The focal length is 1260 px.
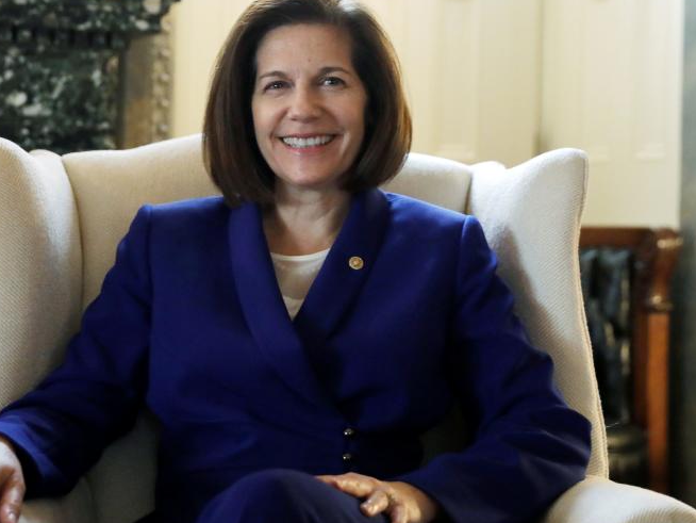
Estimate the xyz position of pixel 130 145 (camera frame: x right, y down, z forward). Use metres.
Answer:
(-0.51, -0.27, 2.93)

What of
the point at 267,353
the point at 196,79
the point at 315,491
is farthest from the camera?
the point at 196,79

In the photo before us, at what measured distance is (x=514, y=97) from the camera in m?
3.70

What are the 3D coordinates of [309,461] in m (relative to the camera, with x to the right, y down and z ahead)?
(-0.05, 0.25, 1.59)

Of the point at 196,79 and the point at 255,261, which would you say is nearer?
the point at 255,261

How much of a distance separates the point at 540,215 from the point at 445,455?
1.32 ft

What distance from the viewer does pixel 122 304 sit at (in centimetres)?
172

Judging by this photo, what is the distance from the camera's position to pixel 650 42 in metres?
3.34

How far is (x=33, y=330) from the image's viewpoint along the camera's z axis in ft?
5.55

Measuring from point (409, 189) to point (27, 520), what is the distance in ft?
2.70

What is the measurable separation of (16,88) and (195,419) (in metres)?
1.21

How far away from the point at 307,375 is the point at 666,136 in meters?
1.97

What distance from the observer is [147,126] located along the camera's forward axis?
9.66ft

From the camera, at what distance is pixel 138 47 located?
2958mm

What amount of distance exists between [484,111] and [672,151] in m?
0.62

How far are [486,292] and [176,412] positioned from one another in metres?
0.44

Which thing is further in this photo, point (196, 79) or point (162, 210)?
point (196, 79)

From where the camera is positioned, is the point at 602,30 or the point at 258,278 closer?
the point at 258,278

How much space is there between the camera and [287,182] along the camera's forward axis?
5.88 ft

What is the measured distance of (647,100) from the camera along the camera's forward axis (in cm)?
334

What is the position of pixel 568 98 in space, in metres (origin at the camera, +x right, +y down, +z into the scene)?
(0.63, -0.47, 3.61)

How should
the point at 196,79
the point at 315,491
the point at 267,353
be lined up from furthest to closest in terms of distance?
the point at 196,79 > the point at 267,353 > the point at 315,491

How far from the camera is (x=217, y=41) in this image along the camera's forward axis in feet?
10.6
